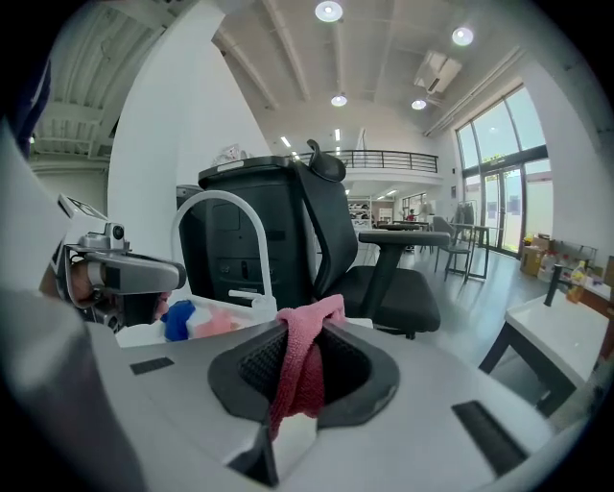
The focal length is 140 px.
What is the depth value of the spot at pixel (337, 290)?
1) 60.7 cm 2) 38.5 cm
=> 1
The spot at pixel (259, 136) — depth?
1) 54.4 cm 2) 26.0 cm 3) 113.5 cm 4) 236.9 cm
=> 4
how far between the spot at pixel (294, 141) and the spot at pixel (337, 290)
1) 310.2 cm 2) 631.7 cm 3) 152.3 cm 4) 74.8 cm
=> 2
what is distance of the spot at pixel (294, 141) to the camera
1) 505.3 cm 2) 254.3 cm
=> 1
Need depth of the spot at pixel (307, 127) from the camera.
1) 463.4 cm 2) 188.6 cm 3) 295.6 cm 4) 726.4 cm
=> 1
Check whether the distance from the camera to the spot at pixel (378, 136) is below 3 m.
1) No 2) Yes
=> 1
